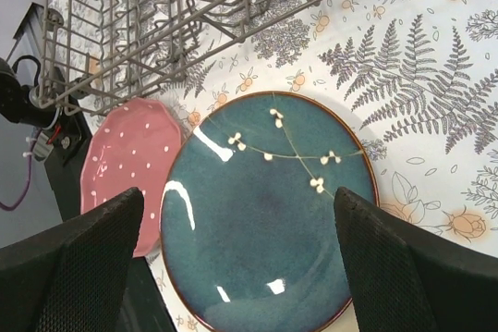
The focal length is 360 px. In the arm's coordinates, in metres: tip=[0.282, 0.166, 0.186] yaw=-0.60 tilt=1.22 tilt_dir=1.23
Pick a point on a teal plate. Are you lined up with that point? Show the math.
Teal plate: pixel (253, 260)
Spot straight below the gripper: (367, 219)
Gap right in the picture ≈ -0.099 m
Gap up in the picture ≈ -0.031 m
Picture right, in the arm's axes = (cos(yaw), sin(yaw)) = (cos(-0.60), sin(-0.60)) = (0.825, -0.565)
Picture up, in the arm's axes = (-sin(yaw), cos(yaw)) = (0.565, 0.825)
Move = gap right × picture right + gap up × picture up = -0.099 × (0.825, -0.565) + (-0.031) × (0.565, 0.825) = (-0.099, 0.030) m
Target = tip + move = (0.282, 0.166) + (-0.099, 0.030) = (0.183, 0.196) m
Distance to move = √((-0.099)² + 0.030²) = 0.103 m
Lined up (within 0.02 m)? 0.103 ≥ 0.02, so no
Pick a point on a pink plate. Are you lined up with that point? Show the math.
Pink plate: pixel (134, 148)
Spot straight below the gripper: (367, 219)
Gap right in the picture ≈ -0.279 m
Gap up in the picture ≈ 0.100 m
Picture right, in the arm's axes = (cos(yaw), sin(yaw)) = (cos(-0.60), sin(-0.60)) = (0.825, -0.565)
Picture up, in the arm's axes = (-sin(yaw), cos(yaw)) = (0.565, 0.825)
Move = gap right × picture right + gap up × picture up = -0.279 × (0.825, -0.565) + 0.100 × (0.565, 0.825) = (-0.174, 0.240) m
Target = tip + move = (0.282, 0.166) + (-0.174, 0.240) = (0.108, 0.406) m
Distance to move = √((-0.174)² + 0.240²) = 0.296 m
Lined up (within 0.02 m)? 0.296 ≥ 0.02, so no
